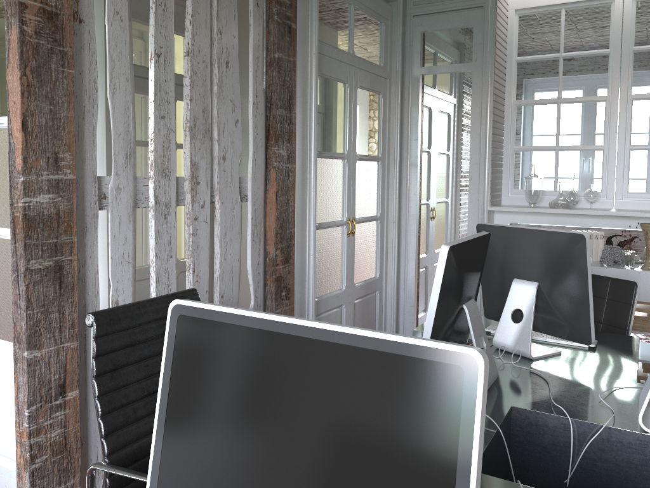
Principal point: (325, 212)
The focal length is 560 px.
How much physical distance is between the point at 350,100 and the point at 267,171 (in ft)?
3.20

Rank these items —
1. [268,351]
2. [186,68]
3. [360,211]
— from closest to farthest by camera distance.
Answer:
1. [268,351]
2. [186,68]
3. [360,211]

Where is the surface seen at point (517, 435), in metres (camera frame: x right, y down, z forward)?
(0.57, 0.66, 1.66)

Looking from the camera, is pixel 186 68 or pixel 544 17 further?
pixel 544 17

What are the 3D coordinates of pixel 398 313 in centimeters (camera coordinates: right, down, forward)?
(55, 75, 419)

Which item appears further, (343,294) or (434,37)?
(434,37)

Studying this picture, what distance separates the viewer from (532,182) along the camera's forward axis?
379cm

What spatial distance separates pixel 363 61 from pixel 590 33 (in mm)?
1572

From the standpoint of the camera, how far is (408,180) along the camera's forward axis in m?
4.10

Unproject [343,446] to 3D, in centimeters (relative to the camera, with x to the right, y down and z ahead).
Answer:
(2, 29, 69)

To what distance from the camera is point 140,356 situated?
65.2 inches

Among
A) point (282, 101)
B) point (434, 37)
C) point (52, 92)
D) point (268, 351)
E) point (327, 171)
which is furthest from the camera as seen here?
point (434, 37)

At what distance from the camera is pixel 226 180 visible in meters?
2.49

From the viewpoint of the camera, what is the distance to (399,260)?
4172 mm

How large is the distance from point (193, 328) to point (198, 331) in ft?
0.04

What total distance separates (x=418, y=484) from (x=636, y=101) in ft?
12.3

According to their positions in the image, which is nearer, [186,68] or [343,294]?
[186,68]

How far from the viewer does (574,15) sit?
3.83m

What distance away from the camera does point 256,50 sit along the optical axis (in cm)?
264

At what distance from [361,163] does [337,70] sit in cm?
65

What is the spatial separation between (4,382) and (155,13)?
1571mm

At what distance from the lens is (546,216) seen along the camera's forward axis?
12.6ft

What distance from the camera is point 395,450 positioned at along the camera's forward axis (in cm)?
66
